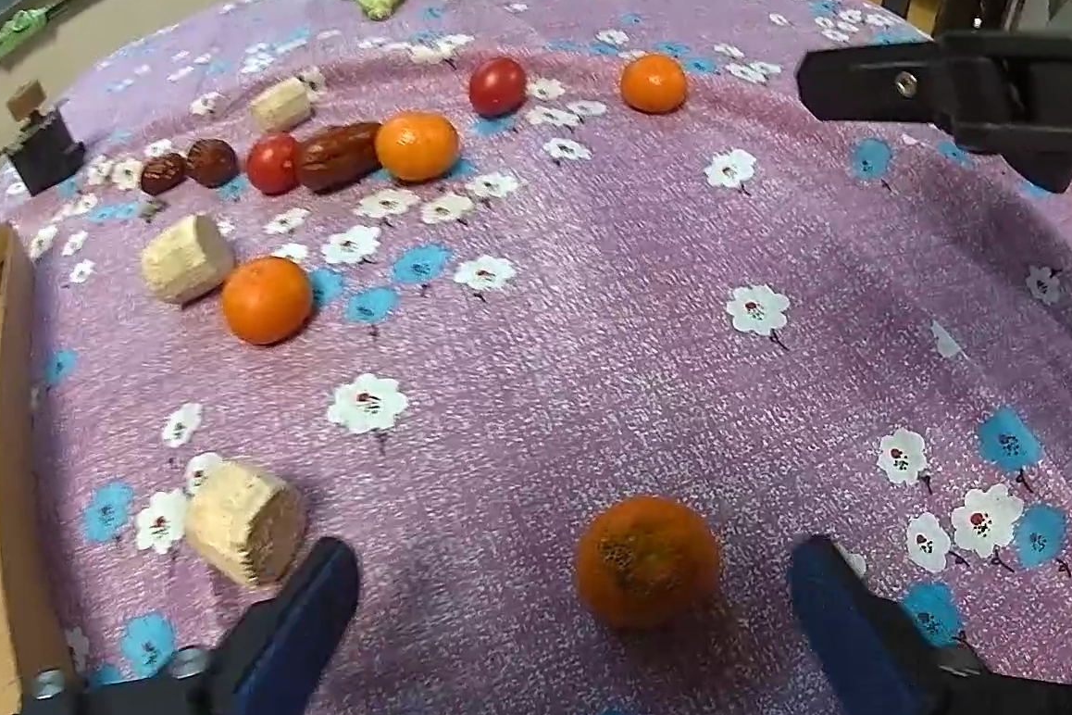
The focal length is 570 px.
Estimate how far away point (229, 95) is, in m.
0.288
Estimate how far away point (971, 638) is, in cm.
12.1
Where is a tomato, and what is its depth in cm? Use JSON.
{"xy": [500, 86], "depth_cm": 25.4}
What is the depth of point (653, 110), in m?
0.266
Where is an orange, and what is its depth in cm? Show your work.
Location: (649, 554)
Opposite edges: (580, 598), (706, 524)
Span in pixels = sqrt((706 - 580)^2 + (598 - 524)^2) = 146 px
Actual span: about 3.4 cm
Distance = focal length * actual span / span in pixels = 570 * 3.4 / 146 = 13.3 cm
